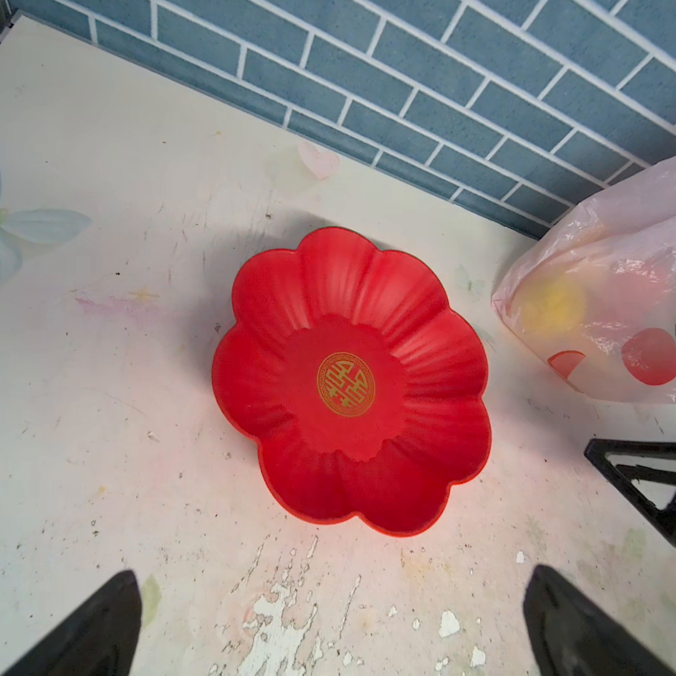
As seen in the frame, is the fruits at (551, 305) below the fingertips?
No.

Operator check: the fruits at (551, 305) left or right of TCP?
Right.

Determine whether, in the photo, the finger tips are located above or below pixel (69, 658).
Above.

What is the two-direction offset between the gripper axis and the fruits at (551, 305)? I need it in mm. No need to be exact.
Right 257 mm; down 63 mm.

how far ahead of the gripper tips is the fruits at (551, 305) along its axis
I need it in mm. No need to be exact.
Around 361 mm.

